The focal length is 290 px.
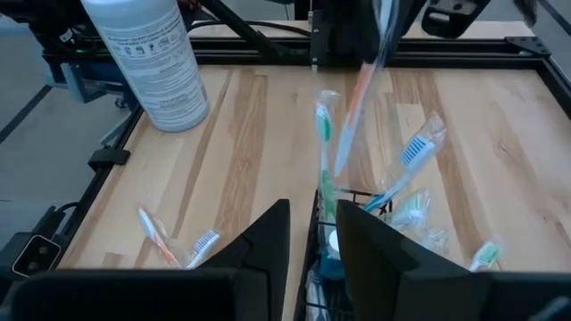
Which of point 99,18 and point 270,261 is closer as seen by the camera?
point 270,261

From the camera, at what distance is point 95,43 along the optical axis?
64.6cm

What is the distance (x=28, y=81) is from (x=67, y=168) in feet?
3.286

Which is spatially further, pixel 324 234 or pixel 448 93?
pixel 448 93

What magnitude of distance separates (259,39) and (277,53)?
0.044 meters

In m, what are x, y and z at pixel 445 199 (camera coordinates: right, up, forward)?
(0.217, -0.050, 0.391)

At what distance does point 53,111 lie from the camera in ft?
5.954

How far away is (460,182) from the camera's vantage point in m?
0.406

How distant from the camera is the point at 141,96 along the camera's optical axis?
0.436 metres

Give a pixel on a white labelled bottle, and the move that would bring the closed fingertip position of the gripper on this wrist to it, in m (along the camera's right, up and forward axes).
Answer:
(153,57), offset (-0.187, 0.157, 0.272)

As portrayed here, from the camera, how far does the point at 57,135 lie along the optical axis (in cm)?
168.1

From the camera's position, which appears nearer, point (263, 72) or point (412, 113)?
point (412, 113)

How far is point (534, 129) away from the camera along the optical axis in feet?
1.496

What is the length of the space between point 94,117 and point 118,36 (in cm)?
170.6

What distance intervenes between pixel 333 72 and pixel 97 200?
0.459m

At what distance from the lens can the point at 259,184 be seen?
0.421 m

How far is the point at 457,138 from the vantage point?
45.3 cm

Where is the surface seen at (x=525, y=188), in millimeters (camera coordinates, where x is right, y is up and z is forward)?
(329, -36, 395)
